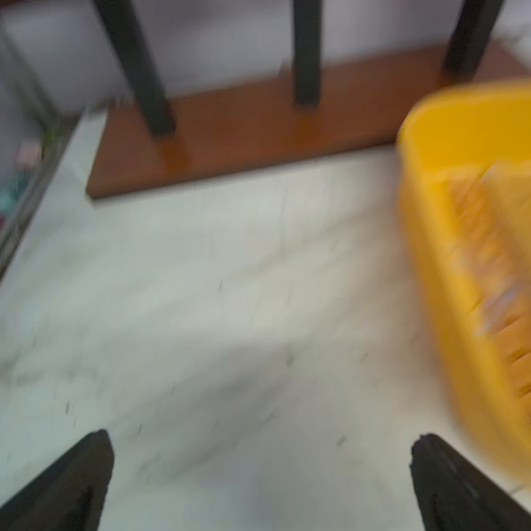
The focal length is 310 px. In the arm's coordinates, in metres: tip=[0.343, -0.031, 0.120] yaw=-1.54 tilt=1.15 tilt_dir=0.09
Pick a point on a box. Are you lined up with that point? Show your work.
Box: at (455, 145)
Where the gripper would land, going straight down: (290, 492)
Offset right in the picture ≈ 0.161 m
Offset up in the picture ≈ 0.236 m
Picture right, in the arm's axes = (cos(yaw), sin(yaw)) = (cos(-1.54), sin(-1.54)) = (0.031, -1.000)
Picture up, in the arm's axes = (-sin(yaw), cos(yaw)) = (1.000, 0.031)
Move = offset right × picture right + offset up × picture up = 0.161 × (0.031, -1.000) + 0.236 × (1.000, 0.031) = (0.241, -0.154) m
Goal = tip + move = (0.343, -0.031) + (0.241, -0.154) = (0.584, -0.185) m
Distance to move = √(0.241² + (-0.154)²) = 0.286 m
Lined up (within 0.02 m)? 0.286 ≥ 0.02, so no
